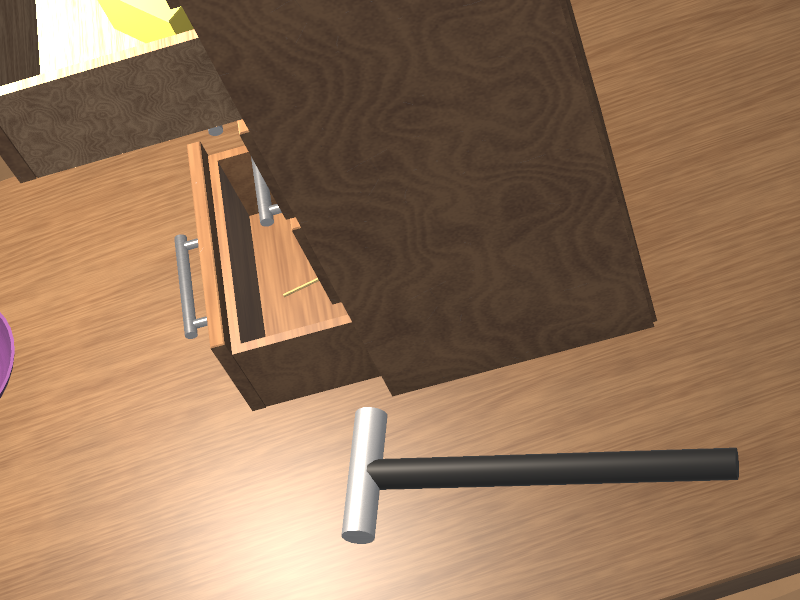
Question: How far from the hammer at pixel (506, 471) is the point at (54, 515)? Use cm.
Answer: about 40 centimeters

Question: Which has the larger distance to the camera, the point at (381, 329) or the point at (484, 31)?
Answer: the point at (381, 329)

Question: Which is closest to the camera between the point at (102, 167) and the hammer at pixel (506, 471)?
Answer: the hammer at pixel (506, 471)

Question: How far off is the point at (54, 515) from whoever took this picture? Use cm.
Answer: about 169 centimeters

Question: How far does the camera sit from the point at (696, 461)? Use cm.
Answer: about 154 centimeters

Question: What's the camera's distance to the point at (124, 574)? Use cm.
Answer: about 164 centimeters

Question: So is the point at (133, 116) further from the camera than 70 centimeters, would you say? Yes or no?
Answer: yes

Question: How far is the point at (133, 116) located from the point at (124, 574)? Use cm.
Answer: about 46 centimeters

